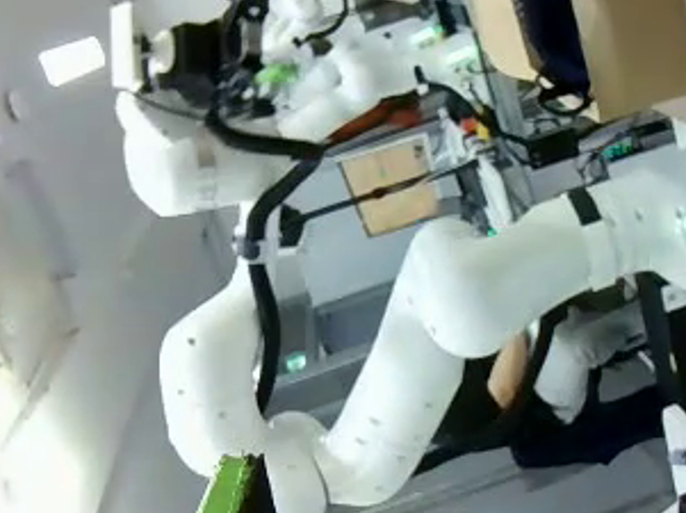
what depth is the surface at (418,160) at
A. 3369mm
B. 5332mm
A

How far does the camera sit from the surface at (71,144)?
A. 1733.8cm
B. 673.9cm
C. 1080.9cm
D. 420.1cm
D

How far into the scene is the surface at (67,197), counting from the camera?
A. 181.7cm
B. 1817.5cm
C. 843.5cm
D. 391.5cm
D

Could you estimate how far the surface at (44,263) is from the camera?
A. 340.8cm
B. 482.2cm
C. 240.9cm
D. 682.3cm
A

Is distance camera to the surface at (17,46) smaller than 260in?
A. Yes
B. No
A

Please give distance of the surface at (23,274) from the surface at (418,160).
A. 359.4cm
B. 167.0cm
B

